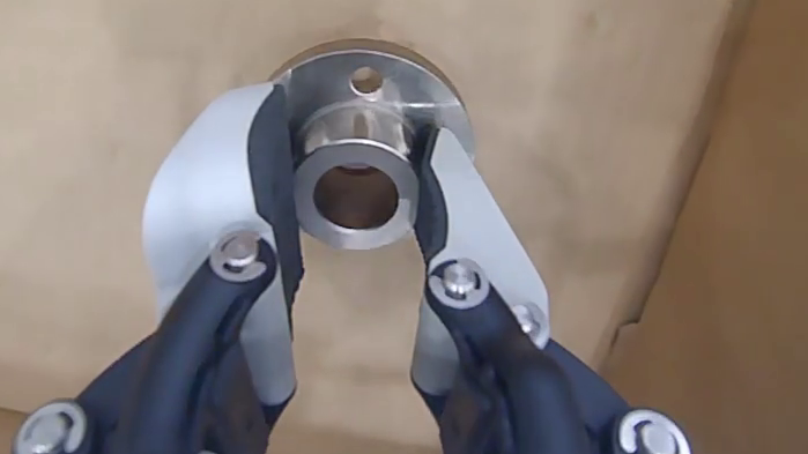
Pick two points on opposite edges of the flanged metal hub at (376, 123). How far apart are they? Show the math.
Real size ≈ 4.8 cm
Edges: (363, 41), (395, 240)
Apparent size = √((395 - 363)² + (240 - 41)²) = 202 px
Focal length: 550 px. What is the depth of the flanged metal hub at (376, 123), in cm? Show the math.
Depth = focal length × real size / apparent size = 550 × 4.8 / 202 = 13.1 cm
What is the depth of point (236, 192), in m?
0.10
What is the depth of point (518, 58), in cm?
13.7
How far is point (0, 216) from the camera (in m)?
0.15
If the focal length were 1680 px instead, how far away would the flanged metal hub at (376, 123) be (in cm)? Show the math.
Depth = focal length × real size / apparent size = 1680 × 4.8 / 202 = 39.9 cm
